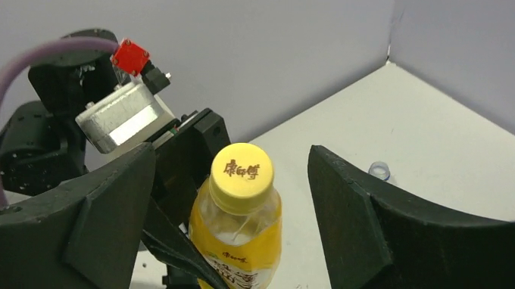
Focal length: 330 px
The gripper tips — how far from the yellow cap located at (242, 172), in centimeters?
1.7 centimeters

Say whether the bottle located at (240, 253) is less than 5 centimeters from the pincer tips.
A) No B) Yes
A

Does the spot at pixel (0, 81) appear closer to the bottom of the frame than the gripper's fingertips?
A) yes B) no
B

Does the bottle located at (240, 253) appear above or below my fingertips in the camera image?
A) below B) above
A

